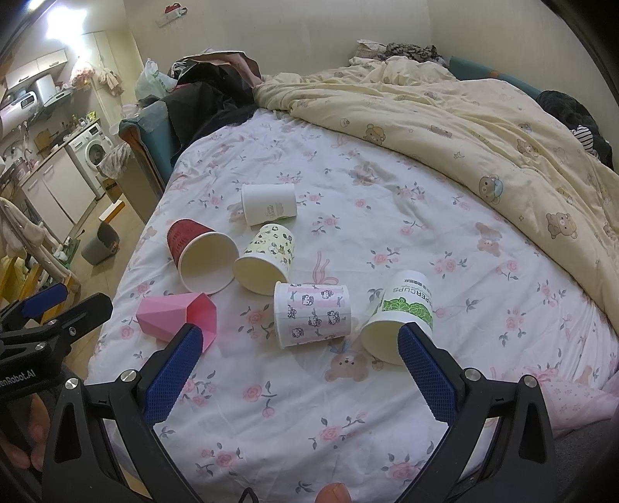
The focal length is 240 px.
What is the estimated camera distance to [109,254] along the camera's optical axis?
116.4 centimetres

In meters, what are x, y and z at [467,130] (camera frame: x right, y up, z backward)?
(0.395, 0.299, -0.399)

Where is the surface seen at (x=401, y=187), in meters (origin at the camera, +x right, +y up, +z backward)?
(0.181, 0.124, -0.384)

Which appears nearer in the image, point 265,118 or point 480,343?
point 480,343

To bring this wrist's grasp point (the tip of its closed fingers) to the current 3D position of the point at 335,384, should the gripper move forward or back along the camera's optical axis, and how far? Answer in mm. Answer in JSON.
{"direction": "forward", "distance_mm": 82}

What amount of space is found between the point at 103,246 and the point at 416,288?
1.611 meters

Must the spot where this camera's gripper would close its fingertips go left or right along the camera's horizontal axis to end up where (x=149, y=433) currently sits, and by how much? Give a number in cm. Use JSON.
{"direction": "left", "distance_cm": 4.3}

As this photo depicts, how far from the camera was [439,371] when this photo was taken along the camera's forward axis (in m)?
0.069

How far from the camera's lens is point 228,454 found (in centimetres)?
16.4

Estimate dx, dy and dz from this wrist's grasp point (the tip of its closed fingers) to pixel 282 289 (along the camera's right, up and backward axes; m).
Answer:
(-0.018, 0.006, -0.099)

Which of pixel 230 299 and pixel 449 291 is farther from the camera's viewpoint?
pixel 230 299

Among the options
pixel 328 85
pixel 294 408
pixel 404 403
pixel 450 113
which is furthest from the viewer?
pixel 328 85

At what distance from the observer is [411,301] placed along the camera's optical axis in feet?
0.654

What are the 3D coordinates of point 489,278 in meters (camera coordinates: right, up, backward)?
(0.253, -0.028, -0.242)

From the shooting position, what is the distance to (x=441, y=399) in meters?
0.064

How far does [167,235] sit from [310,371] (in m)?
0.291

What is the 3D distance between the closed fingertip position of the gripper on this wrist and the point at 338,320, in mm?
96

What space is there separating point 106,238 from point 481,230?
1732mm

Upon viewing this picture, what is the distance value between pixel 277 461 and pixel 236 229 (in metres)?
0.339

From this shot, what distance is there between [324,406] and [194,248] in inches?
8.91

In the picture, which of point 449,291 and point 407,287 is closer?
point 407,287

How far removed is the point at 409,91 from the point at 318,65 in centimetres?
87.6

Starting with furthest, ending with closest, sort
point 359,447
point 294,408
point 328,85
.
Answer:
point 328,85 > point 294,408 > point 359,447

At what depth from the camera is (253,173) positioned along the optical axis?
0.491m

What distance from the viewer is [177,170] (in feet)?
1.803

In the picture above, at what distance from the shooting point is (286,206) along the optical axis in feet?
1.166

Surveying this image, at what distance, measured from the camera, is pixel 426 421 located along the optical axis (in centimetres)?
16.2
